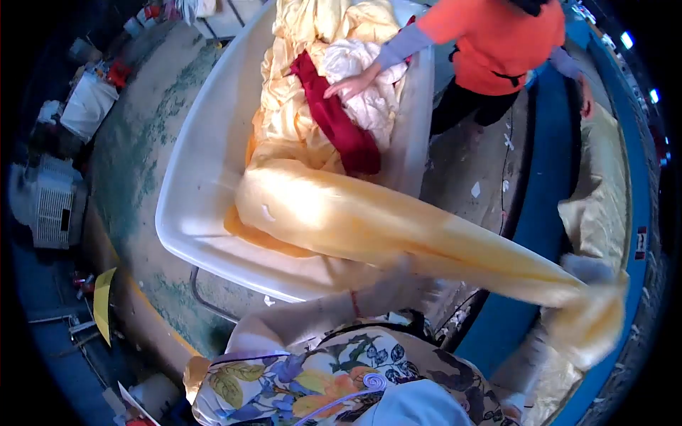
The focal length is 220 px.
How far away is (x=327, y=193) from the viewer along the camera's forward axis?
0.405 metres

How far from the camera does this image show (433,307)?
4.158 ft

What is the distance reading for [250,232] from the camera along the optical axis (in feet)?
2.861

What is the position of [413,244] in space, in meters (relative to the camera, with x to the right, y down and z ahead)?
(0.102, 0.052, 0.302)

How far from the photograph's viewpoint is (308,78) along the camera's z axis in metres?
0.799

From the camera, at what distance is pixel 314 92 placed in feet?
2.558

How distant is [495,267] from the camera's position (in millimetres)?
215

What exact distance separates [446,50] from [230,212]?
116.2 centimetres

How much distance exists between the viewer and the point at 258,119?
0.877 m

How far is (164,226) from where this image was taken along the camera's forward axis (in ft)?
1.734

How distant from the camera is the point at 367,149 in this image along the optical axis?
2.278 ft

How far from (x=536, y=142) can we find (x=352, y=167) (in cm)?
155.4

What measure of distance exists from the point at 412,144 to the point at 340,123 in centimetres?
27.1

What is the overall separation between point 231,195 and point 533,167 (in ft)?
6.164

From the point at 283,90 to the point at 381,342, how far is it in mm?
923

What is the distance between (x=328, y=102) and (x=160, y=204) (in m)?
0.680

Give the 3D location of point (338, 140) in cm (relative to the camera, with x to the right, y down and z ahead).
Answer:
(-1.5, -21.7, 67.0)

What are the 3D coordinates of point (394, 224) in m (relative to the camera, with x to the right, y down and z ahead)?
(0.075, 0.023, 0.313)
